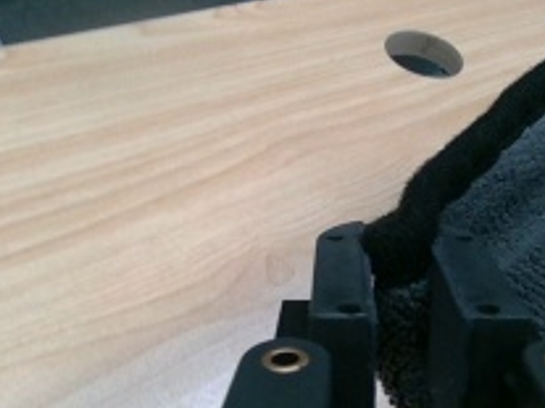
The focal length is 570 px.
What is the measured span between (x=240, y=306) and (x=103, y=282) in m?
0.05

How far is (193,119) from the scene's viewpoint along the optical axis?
28.1 cm

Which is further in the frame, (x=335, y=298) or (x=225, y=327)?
(x=225, y=327)

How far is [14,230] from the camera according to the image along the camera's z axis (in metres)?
0.23

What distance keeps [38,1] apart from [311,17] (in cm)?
131.2

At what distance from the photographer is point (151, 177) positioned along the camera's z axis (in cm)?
25.2

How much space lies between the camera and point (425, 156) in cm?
28.2

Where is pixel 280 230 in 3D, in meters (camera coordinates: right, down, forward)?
(0.004, 0.011, 0.240)

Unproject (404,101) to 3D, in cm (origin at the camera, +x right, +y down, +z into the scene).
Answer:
(7.3, -5.6, 31.3)

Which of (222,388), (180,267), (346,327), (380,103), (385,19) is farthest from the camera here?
(385,19)

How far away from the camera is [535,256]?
11.5cm

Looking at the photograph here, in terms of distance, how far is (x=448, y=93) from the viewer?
323 mm

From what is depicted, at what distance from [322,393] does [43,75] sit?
26.7 centimetres

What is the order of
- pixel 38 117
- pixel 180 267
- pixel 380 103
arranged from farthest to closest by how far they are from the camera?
pixel 380 103, pixel 38 117, pixel 180 267

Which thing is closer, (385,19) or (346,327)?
(346,327)

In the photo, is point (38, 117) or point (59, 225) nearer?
point (59, 225)

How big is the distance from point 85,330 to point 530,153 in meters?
0.15

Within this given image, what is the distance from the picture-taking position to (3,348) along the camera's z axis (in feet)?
0.63

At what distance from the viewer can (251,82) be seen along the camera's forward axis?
30.6 centimetres

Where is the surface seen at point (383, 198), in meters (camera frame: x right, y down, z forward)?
(0.051, -0.002, 0.259)

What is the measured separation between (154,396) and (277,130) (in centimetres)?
14.3

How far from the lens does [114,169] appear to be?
0.831 ft
